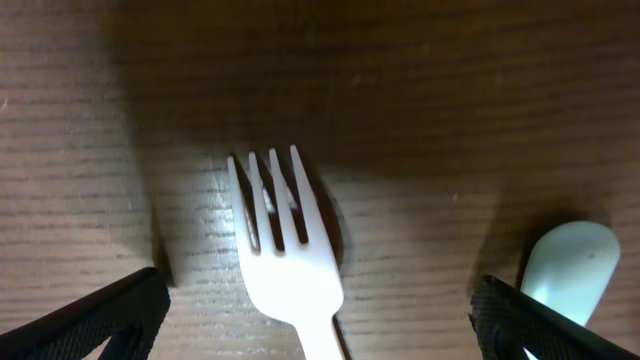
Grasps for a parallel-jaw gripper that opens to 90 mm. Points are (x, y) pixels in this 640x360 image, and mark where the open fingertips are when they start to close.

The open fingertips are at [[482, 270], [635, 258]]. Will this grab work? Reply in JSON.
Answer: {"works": true}

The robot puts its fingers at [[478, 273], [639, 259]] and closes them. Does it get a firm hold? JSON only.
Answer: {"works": true}

